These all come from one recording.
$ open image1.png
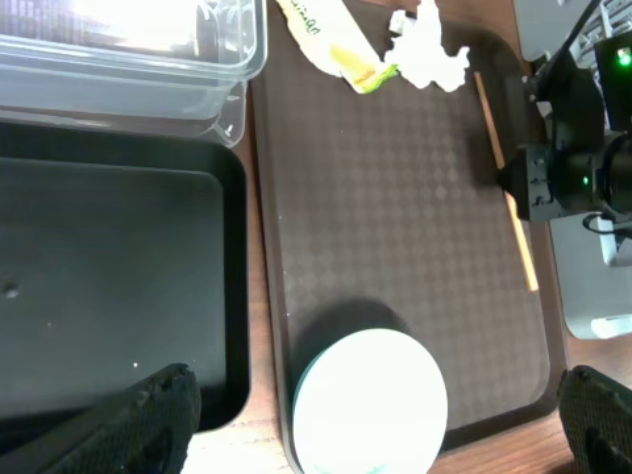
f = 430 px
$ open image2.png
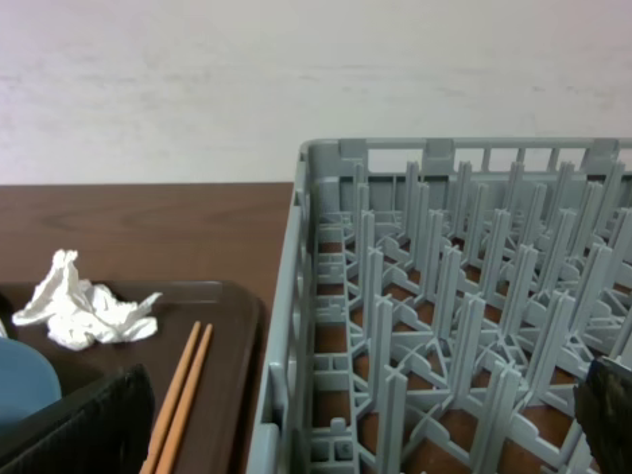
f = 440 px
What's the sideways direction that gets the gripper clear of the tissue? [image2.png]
Right
